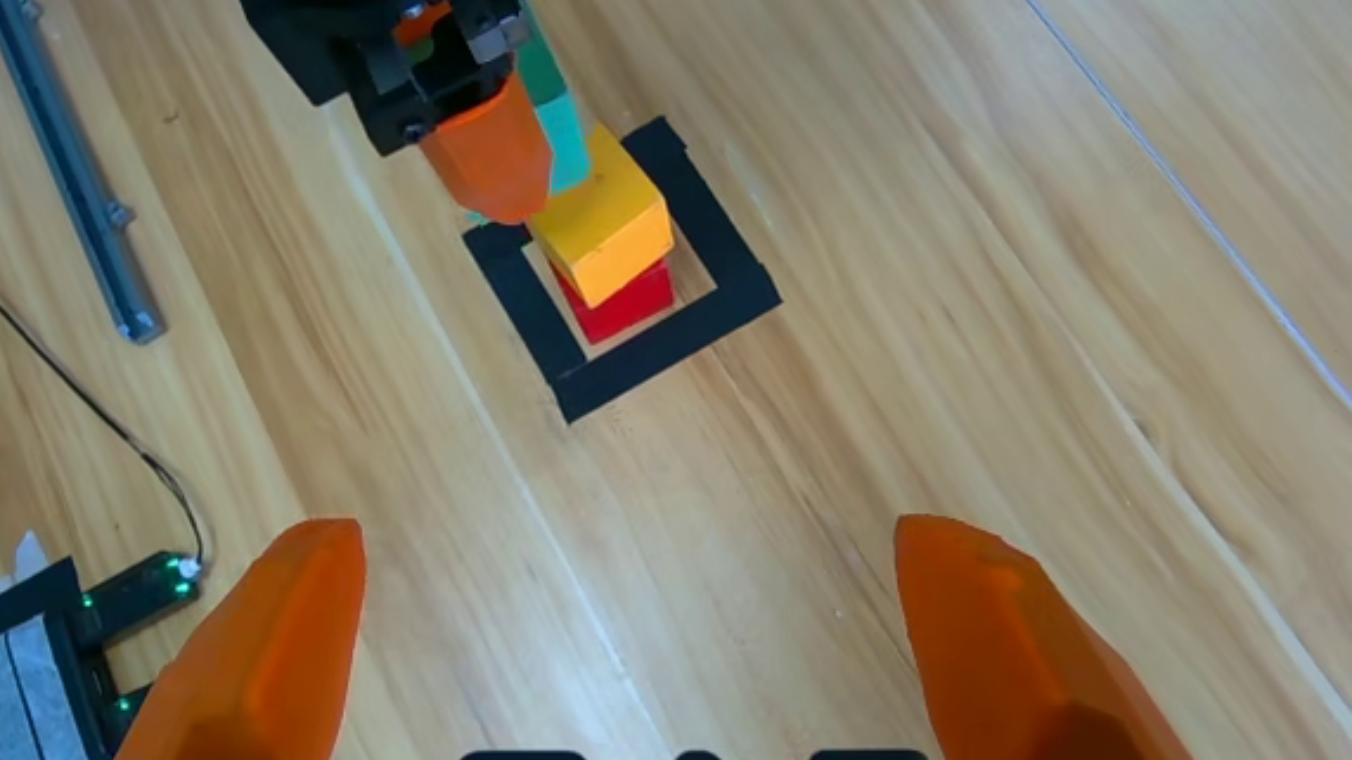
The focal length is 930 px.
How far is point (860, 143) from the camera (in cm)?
38.7
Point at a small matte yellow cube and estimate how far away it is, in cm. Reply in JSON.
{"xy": [602, 230], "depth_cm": 31.5}
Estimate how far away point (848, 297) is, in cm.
37.7
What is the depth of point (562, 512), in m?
0.38
